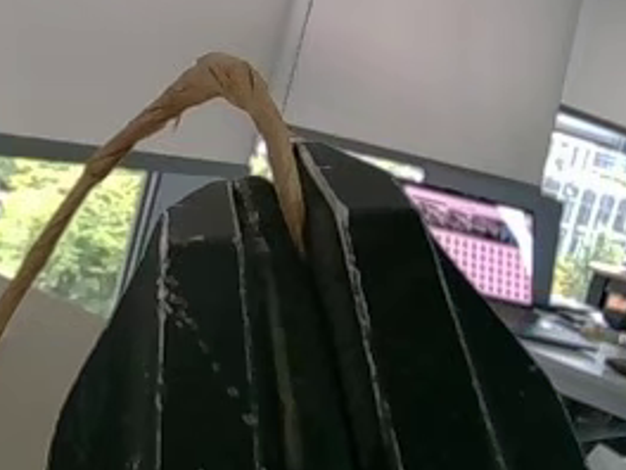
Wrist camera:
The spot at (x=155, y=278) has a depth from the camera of 7.1 cm.
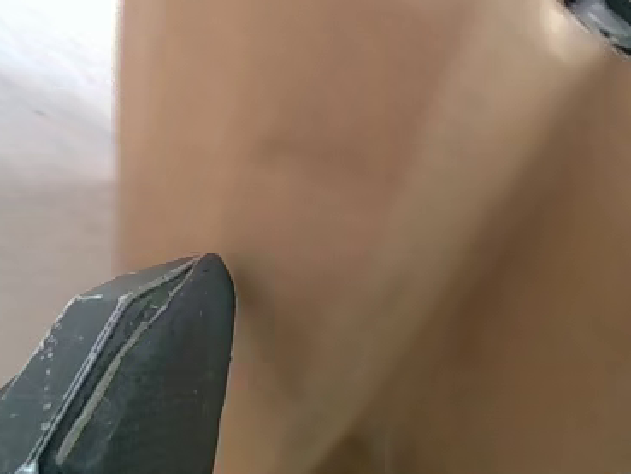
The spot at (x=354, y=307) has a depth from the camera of 9.5 cm.
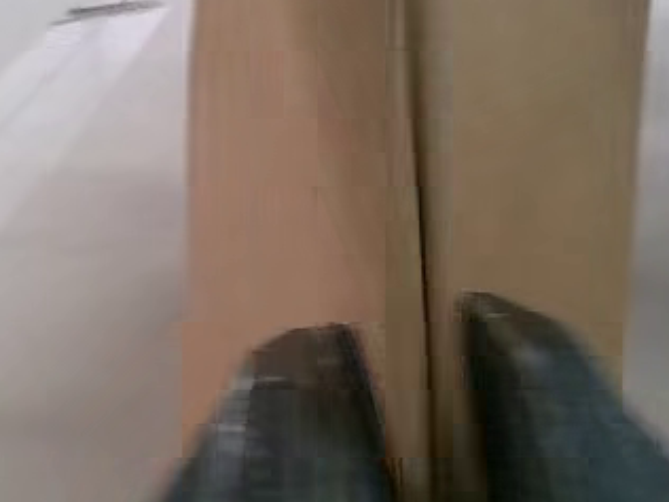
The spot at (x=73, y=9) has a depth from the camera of 45.7 cm.
